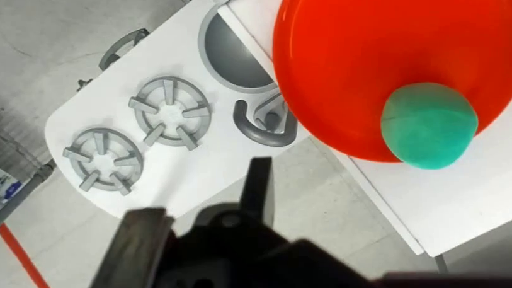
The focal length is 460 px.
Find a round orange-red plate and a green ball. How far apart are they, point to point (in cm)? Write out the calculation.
Round orange-red plate: at (406, 11), depth ≈ 32.9 cm
Green ball: at (428, 123), depth ≈ 31.5 cm
Offset across the image ≈ 8.1 cm
Depth offset = 32.9 - 31.5 = 1.4 cm
Straight-line distance = sqrt(offset across the image^2 + depth offset^2) = sqrt(8.1^2 + 1.4^2) = 8.2 cm
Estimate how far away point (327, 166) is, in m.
1.380
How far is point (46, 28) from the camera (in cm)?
121.1
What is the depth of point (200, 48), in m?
0.755
